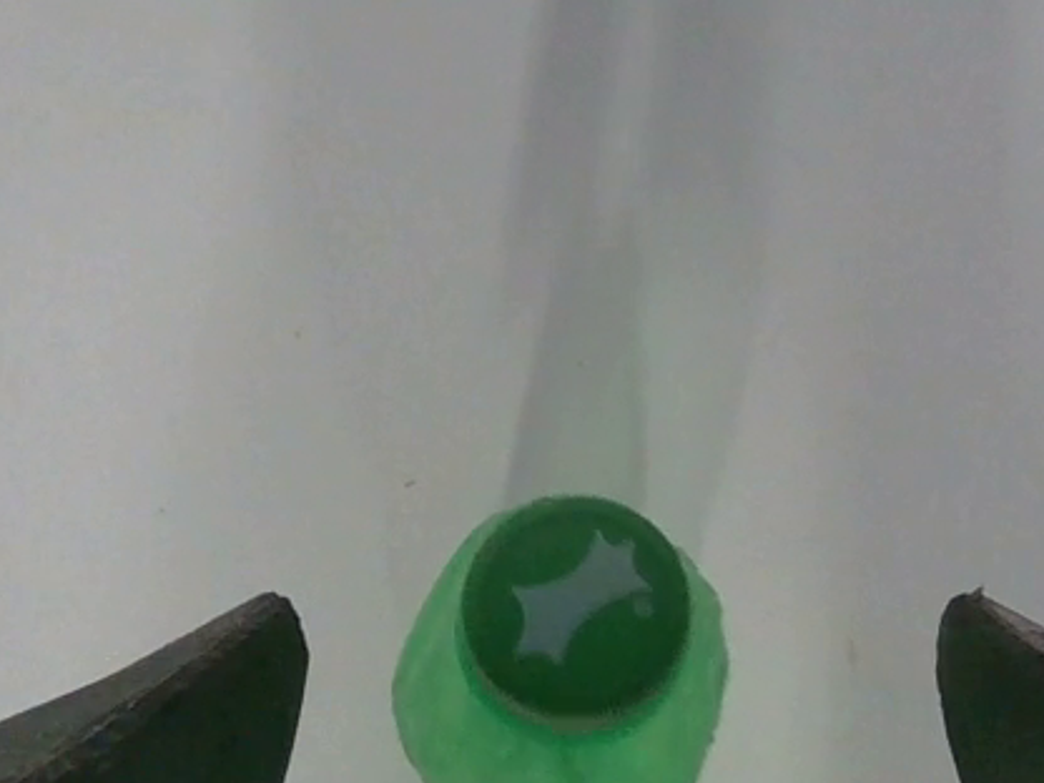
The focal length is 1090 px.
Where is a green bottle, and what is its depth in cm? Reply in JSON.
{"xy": [563, 663], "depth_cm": 13.2}
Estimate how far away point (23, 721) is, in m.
0.101
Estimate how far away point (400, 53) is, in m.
0.347
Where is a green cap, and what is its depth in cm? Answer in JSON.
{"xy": [578, 596], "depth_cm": 13.3}
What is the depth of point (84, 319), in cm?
30.9
